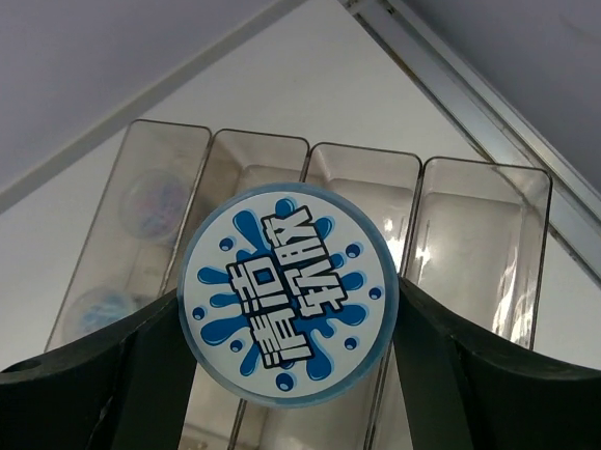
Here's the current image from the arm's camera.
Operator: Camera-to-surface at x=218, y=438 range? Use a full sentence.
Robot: The surface at x=218, y=438 lies at roughly 28.7 centimetres from the camera.
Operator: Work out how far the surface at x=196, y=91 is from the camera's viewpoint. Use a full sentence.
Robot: The distance from the camera to the surface at x=196, y=91 is 42.1 centimetres.
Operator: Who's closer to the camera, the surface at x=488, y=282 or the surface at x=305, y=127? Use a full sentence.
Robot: Of the surface at x=488, y=282 and the surface at x=305, y=127, the camera is closer to the surface at x=488, y=282.
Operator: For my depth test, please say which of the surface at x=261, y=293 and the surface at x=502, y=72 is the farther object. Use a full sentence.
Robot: Of the pair the surface at x=261, y=293 and the surface at x=502, y=72, the one farther out is the surface at x=502, y=72.
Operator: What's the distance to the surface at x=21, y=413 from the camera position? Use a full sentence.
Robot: The camera sees the surface at x=21, y=413 at a depth of 4.8 centimetres.
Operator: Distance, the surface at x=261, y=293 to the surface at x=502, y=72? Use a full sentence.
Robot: The surface at x=502, y=72 lies at a distance from the surface at x=261, y=293 of about 32.7 centimetres.
